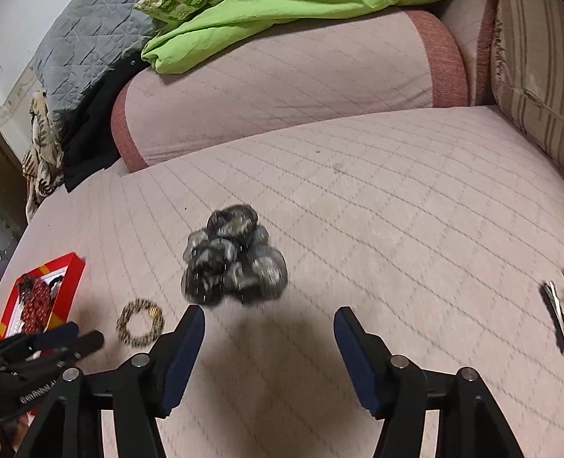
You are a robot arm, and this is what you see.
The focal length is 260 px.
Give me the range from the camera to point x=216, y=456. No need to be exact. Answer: The depth at point x=216, y=456 is 123 mm.
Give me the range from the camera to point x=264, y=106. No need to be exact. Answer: The depth at point x=264, y=106 is 425 mm.
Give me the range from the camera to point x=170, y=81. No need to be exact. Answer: The depth at point x=170, y=81 is 415 mm.
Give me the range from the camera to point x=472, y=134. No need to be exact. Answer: The depth at point x=472, y=134 is 286 mm.
